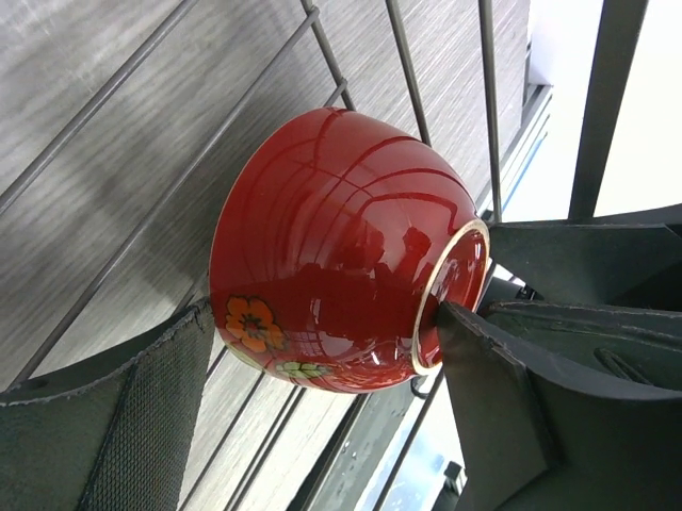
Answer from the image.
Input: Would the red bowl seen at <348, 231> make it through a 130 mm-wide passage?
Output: Yes.
